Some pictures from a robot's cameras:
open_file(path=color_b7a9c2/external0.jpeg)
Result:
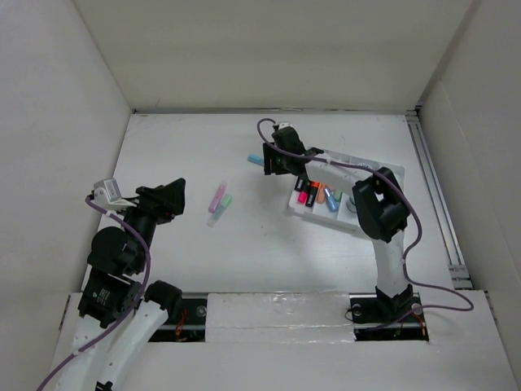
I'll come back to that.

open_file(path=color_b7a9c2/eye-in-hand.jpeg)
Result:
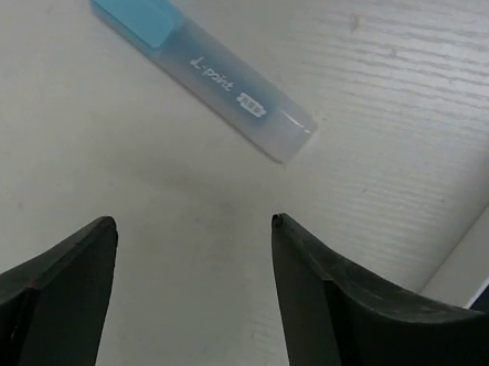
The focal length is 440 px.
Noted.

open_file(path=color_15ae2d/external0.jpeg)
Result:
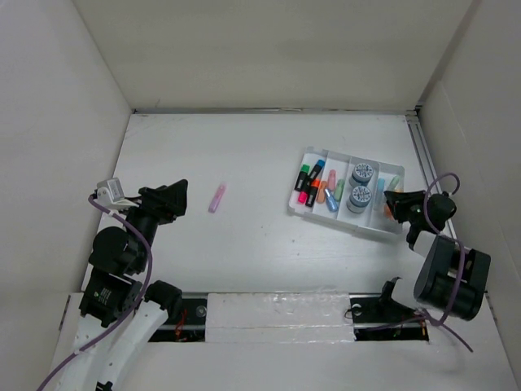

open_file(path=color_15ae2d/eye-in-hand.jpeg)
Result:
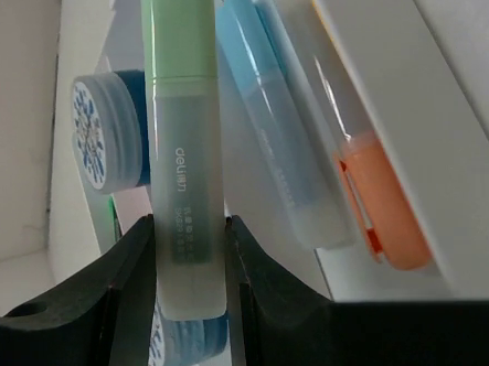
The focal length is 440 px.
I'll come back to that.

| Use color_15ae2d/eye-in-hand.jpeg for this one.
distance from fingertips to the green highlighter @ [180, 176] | 2.1 cm |
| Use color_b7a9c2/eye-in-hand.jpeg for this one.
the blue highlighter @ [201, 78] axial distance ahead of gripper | 7.2 cm |
